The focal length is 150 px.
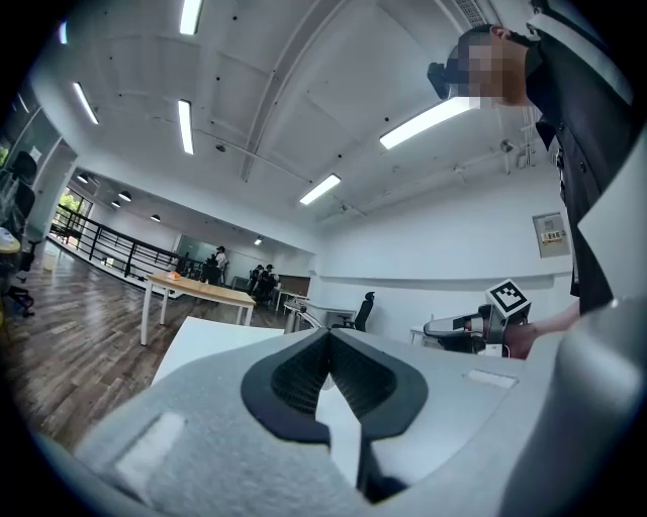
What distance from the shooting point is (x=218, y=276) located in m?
3.37

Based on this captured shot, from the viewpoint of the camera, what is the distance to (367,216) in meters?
3.60

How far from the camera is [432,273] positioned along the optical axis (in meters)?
2.08

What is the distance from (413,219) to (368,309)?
1.85m

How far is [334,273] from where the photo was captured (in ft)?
13.22

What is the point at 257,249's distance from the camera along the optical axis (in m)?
5.04

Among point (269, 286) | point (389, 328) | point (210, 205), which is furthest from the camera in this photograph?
point (269, 286)

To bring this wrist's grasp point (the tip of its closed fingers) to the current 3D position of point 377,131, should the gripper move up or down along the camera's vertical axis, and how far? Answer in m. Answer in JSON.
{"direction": "up", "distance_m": 1.904}

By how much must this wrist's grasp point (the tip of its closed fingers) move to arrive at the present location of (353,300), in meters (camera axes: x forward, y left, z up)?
(3.221, -0.636, -1.020)

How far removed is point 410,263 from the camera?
2423 mm

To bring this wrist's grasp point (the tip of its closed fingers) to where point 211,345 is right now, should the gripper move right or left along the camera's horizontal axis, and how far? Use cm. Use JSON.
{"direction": "left", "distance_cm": 41.0}

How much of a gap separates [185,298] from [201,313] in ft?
3.52

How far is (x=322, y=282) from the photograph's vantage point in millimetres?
4455

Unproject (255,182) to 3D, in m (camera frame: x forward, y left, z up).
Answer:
(3.628, 1.853, 1.895)

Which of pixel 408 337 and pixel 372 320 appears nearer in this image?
pixel 408 337

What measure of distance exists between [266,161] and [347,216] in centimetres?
245.7

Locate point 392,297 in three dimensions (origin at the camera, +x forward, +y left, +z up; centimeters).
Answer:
(258.8, -123.9, -81.0)

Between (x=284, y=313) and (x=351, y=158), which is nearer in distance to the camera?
(x=351, y=158)

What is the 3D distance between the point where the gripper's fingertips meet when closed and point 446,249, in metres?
2.64

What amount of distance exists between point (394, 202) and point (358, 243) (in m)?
1.26

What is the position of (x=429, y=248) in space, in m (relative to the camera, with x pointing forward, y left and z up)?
(2.214, -1.710, 0.071)

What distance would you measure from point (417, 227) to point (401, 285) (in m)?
1.07

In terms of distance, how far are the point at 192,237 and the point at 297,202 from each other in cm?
364.6

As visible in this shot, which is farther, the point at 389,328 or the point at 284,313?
the point at 284,313

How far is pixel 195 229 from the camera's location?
400.2 centimetres

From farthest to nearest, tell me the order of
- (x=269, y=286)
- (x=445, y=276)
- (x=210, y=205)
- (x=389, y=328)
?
(x=269, y=286)
(x=210, y=205)
(x=389, y=328)
(x=445, y=276)

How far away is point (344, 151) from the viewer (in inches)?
94.95
